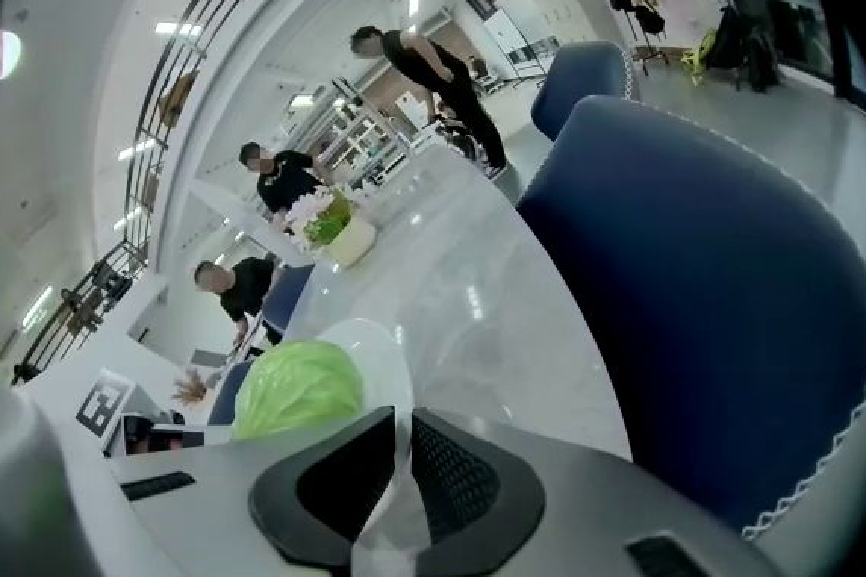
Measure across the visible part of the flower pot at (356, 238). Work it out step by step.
Actual size ≈ 11.9 cm
Opposite edges: (335, 259), (370, 223)
Size in pixels = sqrt((370 - 335)^2 + (259 - 223)^2) = 50 px
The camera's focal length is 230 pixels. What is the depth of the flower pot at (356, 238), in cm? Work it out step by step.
Distance = focal length * actual size / size in pixels = 230 * 11.9 / 50 = 54.7 cm
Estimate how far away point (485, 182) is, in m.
0.33
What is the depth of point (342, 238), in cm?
50.2
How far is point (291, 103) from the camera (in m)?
2.79
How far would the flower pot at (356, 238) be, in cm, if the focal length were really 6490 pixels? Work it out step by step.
Distance = focal length * actual size / size in pixels = 6490 * 11.9 / 50 = 1544.6 cm
